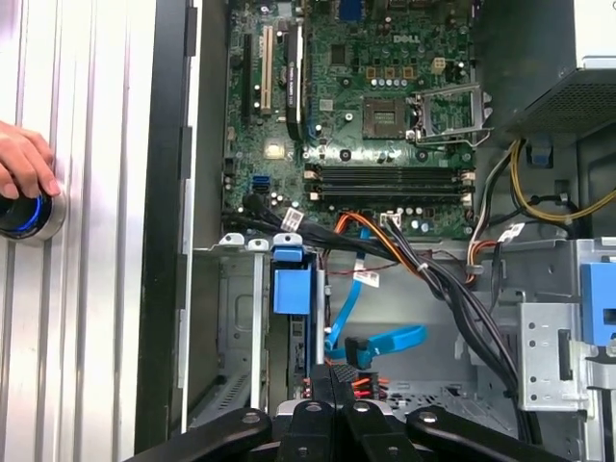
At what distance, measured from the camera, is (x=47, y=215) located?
381 mm

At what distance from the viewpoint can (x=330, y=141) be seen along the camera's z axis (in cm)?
37.9

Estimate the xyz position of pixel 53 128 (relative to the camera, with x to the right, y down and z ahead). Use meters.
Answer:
(-0.274, -0.116, 0.410)

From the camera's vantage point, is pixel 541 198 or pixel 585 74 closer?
pixel 585 74

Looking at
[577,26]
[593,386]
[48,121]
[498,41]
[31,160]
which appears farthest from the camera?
[48,121]

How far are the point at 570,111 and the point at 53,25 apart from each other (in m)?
0.521

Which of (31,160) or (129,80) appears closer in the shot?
(31,160)

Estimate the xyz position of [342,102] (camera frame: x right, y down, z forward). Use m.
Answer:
(0.036, -0.133, 0.381)

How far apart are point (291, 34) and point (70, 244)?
1.006ft

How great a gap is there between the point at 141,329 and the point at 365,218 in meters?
0.197

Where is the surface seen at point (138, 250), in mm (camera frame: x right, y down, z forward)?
(-174, 16, 396)

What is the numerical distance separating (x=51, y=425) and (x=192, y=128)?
357 mm

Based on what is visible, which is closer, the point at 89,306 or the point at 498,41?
the point at 498,41

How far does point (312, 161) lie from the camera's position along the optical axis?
1.238 ft

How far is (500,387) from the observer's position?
31.9cm

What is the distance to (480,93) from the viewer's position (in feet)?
1.153

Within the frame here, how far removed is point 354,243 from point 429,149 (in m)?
0.139

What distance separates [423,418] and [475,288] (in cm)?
26.4

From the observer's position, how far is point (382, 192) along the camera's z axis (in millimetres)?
360

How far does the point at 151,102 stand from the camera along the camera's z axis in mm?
223

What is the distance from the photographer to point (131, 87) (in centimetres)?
41.1

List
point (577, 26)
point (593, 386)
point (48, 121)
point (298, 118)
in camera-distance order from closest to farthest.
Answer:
point (593, 386)
point (577, 26)
point (298, 118)
point (48, 121)

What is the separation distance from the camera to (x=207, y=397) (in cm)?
30.1
